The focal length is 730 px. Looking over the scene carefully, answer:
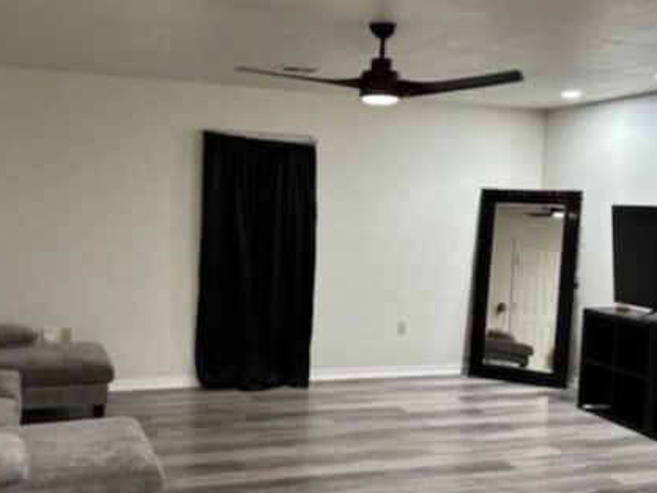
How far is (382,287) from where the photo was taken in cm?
644

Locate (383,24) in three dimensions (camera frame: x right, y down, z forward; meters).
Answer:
(0.28, -1.12, 3.71)

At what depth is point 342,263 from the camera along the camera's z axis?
6297mm

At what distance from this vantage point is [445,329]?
21.9ft

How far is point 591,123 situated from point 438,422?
9.75 feet

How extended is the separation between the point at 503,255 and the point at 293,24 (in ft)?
11.6

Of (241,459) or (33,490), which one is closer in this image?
(33,490)

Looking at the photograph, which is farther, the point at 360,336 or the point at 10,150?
the point at 360,336

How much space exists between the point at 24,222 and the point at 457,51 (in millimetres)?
3376

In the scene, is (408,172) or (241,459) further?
(408,172)

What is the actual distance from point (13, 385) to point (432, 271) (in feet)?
12.3

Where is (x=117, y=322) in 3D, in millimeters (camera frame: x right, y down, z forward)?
(-1666, 598, 5685)

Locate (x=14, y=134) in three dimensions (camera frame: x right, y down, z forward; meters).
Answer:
(-2.32, -0.83, 5.34)

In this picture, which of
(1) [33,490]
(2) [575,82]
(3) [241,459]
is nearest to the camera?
(1) [33,490]

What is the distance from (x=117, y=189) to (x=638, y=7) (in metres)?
3.86

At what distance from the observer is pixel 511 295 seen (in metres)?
6.59

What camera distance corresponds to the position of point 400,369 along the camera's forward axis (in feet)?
21.5

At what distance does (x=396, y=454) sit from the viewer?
4.44 meters

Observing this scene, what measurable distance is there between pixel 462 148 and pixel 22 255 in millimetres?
3828

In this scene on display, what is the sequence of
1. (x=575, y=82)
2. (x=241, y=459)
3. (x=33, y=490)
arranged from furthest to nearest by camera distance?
(x=575, y=82) → (x=241, y=459) → (x=33, y=490)

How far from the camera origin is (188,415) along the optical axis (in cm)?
510

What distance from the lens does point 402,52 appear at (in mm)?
4402

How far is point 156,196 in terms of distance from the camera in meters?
5.74
